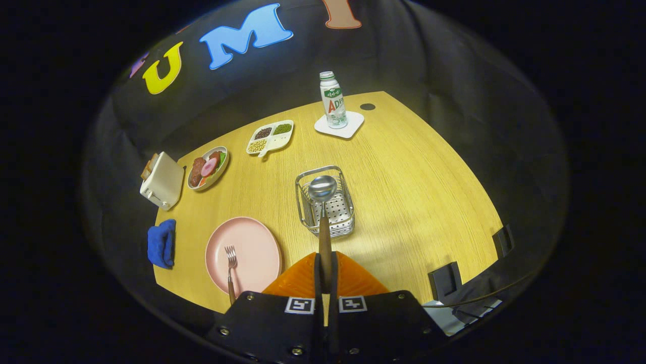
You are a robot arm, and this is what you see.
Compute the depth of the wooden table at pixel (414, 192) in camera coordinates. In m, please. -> 0.300 metres
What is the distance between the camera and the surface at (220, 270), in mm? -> 265 millimetres
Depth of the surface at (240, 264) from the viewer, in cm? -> 27.3 centimetres
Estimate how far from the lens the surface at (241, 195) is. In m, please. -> 0.389 metres
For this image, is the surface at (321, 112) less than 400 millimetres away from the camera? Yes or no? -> no
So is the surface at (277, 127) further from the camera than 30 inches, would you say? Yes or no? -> no
